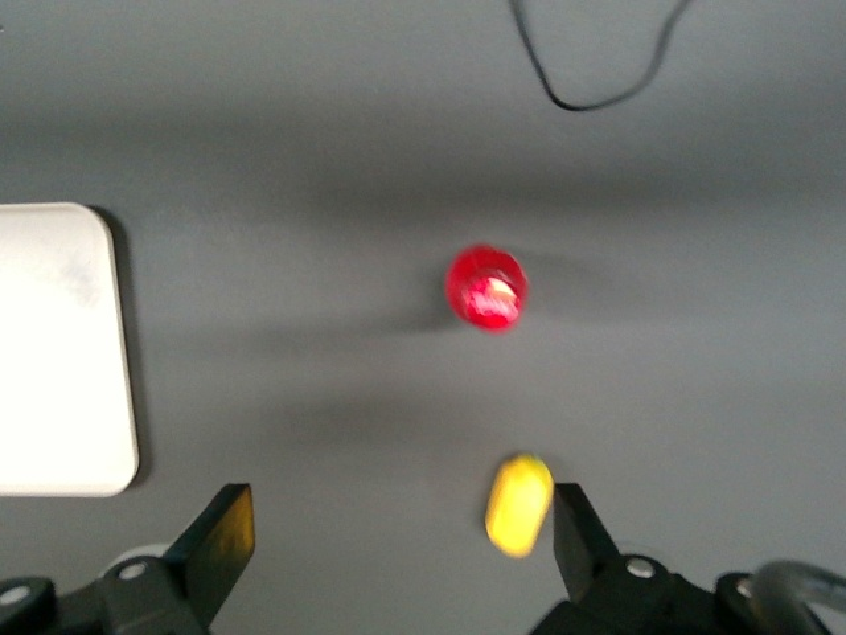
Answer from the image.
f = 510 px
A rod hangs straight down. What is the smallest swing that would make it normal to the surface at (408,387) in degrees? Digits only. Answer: 0
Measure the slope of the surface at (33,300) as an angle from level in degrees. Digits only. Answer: 1
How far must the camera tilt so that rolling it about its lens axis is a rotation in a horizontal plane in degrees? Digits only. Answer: 9
